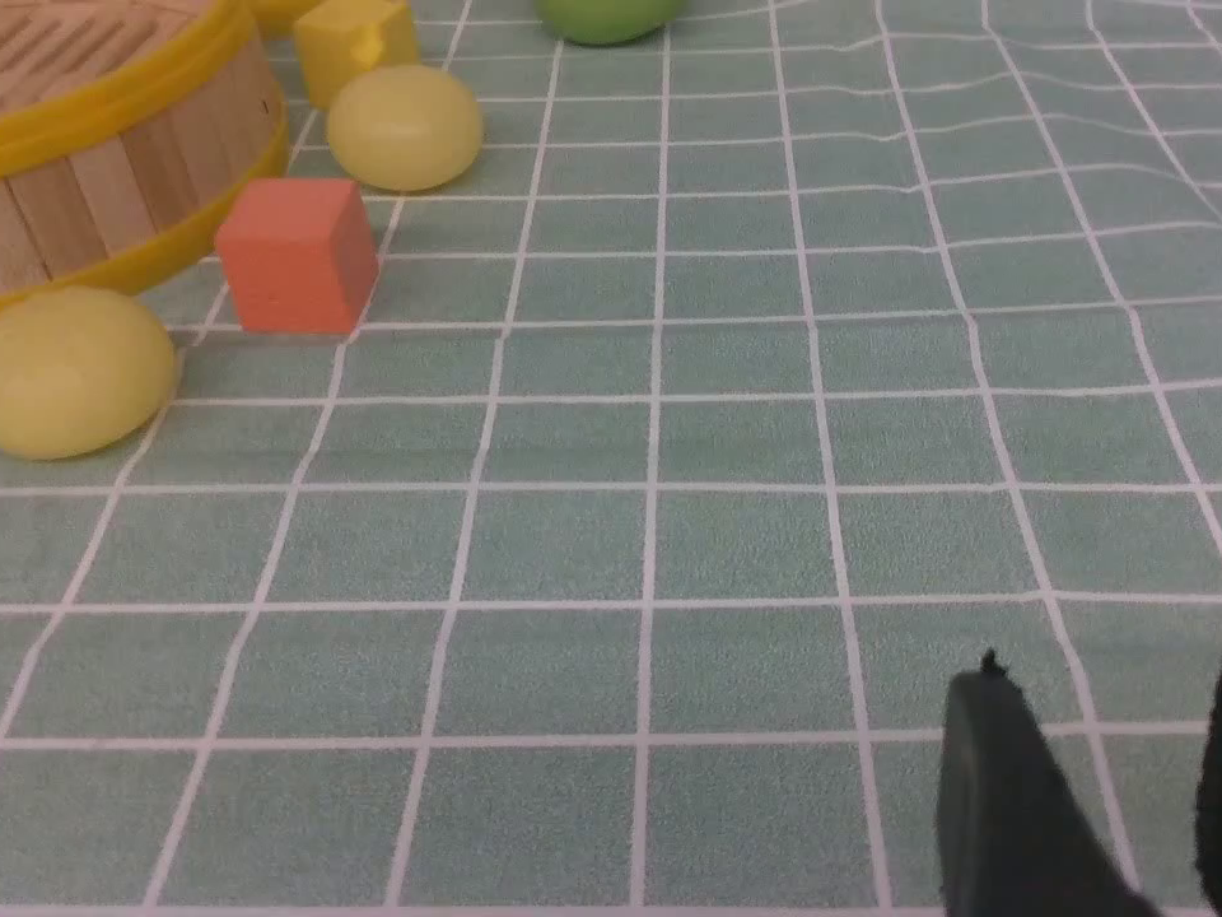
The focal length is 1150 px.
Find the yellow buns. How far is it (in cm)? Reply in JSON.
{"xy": [66, 371], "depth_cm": 31.6}
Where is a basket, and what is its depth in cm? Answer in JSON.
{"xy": [12, 164], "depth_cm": 34.6}
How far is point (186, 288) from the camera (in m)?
0.394
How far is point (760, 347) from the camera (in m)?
0.342
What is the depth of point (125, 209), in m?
0.377
